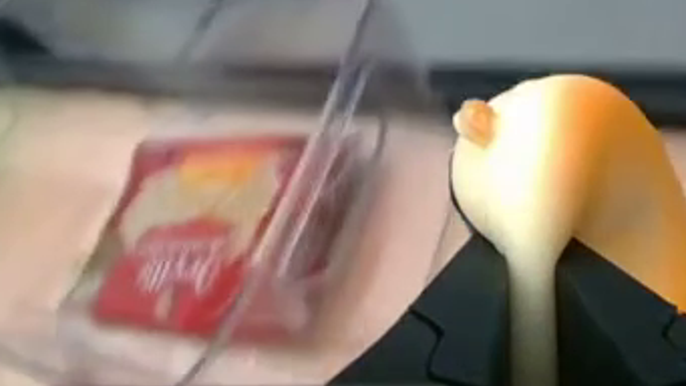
more remote of pixel <469, 290> and pixel <147, 364> = Pixel <147, 364>
pixel <260, 344> camera range = 29.6 cm
farther one between pixel <47, 294> and pixel <582, 266> = Pixel <47, 294>
